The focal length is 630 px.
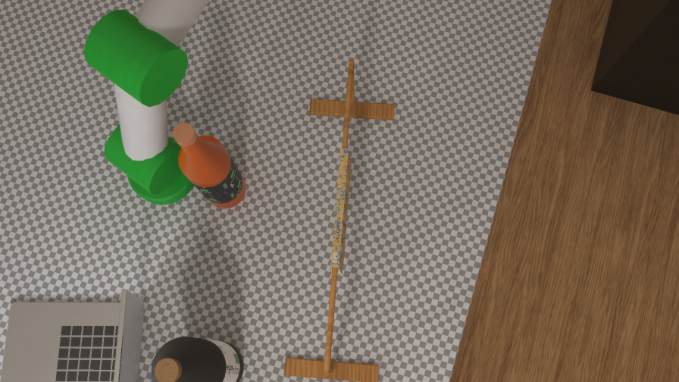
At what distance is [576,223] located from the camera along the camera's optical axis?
79.49 inches

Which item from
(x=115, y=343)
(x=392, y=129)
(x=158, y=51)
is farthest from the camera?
(x=392, y=129)

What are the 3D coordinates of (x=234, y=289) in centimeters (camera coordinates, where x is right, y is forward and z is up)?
(-18.6, 112.3, -17.5)

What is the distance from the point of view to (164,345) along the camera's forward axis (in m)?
0.866

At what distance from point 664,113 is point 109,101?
5.795 feet

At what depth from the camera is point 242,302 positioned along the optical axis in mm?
1117

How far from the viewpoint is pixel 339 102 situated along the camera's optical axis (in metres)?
1.197

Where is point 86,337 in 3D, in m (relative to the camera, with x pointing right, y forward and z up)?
(-0.437, 1.095, -0.254)

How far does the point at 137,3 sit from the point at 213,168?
1.661 feet

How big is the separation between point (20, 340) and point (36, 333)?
29 millimetres

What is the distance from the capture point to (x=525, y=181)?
2059mm

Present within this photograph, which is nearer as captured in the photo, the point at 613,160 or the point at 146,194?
the point at 146,194

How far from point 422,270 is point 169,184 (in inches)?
18.44

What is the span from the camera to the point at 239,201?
1158mm

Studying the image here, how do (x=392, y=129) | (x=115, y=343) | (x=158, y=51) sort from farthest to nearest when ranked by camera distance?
(x=392, y=129) → (x=115, y=343) → (x=158, y=51)

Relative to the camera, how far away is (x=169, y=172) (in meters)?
1.067

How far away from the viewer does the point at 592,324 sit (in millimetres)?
1938

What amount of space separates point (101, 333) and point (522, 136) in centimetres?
149.3

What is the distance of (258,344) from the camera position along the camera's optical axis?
3.601 ft

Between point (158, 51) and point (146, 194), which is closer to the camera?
point (158, 51)

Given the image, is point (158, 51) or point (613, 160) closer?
point (158, 51)

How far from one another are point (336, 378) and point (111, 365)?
1.265ft

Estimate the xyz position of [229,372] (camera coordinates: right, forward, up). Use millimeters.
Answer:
(-168, 969, -278)
